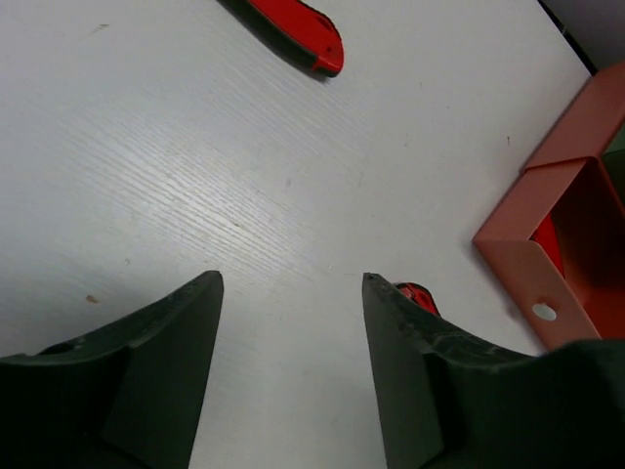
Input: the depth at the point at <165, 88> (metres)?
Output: 0.251
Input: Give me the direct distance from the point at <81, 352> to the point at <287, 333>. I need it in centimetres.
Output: 22.0
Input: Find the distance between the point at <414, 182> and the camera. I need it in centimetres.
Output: 34.2
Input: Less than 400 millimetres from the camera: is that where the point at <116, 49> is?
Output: Yes.
